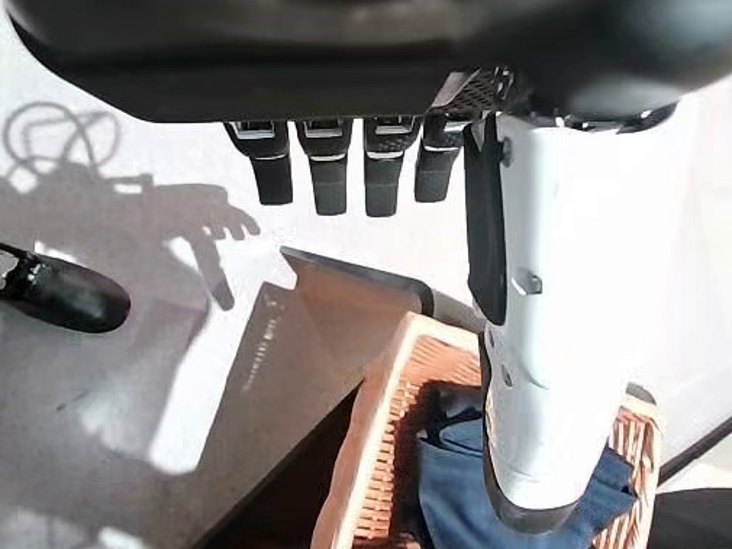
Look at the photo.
> Depth to the surface at x=234, y=303, please.
A: 49.9 centimetres
B: 26.1 centimetres
A
> Estimate the distance from the camera to the surface at x=708, y=328.
A: 93.1 centimetres
B: 45.8 centimetres
A
> For this image, determine the depth of the surface at x=281, y=433.
A: 13.9 centimetres
B: 26.9 centimetres
C: 52.1 centimetres
C
> depth of the surface at x=97, y=246
A: 43.7 centimetres
B: 20.2 centimetres
A
